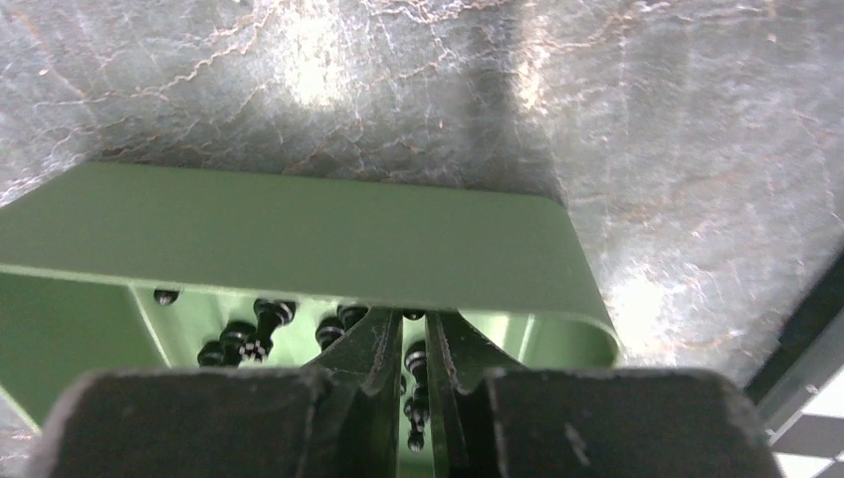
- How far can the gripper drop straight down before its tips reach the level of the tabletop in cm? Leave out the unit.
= 2
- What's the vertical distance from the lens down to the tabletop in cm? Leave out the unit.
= 13
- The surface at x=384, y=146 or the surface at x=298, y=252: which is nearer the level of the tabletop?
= surface at x=384, y=146
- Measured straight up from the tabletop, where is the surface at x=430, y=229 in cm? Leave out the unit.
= 3
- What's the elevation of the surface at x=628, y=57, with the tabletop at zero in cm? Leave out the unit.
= 0
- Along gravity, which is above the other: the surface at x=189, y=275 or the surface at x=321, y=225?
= surface at x=189, y=275
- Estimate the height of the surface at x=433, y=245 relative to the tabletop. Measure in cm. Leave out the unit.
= 4
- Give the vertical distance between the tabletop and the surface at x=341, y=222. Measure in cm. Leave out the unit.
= 3
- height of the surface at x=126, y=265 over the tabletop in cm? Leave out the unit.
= 6
